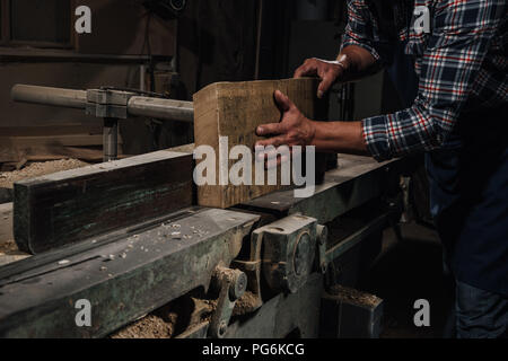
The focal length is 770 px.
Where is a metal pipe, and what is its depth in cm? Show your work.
Location: (81, 100)
Edges: (11, 91), (192, 112)
Apparent span = √((192 - 11)² + (112 - 91)²) = 182 px
True span ≈ 48.1 cm
Depth = focal length · true span / apparent span = 770 · 48.1 / 182 = 203.5 cm
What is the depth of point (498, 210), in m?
2.010
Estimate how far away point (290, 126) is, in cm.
168.5
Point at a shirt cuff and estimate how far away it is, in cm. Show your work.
Location: (377, 137)
Edges: (373, 116), (383, 160)
Apparent span = √((383 - 373)² + (160 - 116)²) = 45 px
True span ≈ 10.2 cm
Depth = focal length · true span / apparent span = 770 · 10.2 / 45 = 174.5 cm
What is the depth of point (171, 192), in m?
1.601
